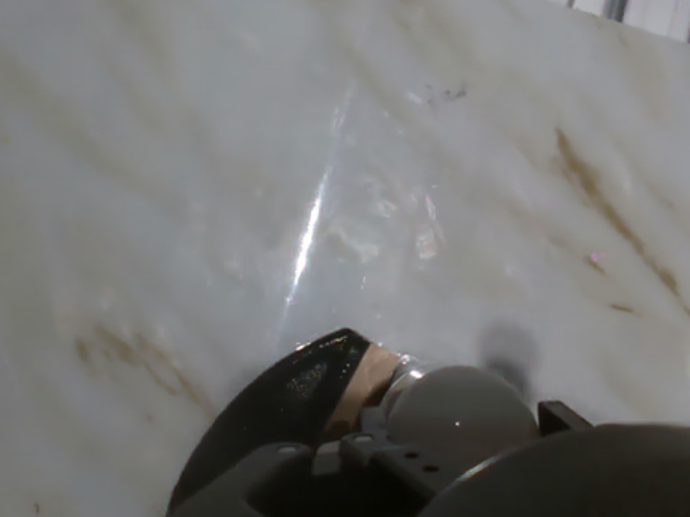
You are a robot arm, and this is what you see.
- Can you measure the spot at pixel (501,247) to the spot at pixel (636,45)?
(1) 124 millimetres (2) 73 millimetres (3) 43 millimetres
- (1) 124 millimetres
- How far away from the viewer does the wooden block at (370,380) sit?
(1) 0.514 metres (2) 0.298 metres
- (2) 0.298 metres
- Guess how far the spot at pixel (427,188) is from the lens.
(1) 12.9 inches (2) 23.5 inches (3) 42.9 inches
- (1) 12.9 inches
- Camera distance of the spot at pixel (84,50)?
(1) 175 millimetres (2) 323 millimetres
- (2) 323 millimetres
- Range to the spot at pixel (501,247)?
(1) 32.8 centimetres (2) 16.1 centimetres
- (1) 32.8 centimetres
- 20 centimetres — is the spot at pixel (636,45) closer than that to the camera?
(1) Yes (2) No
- (2) No
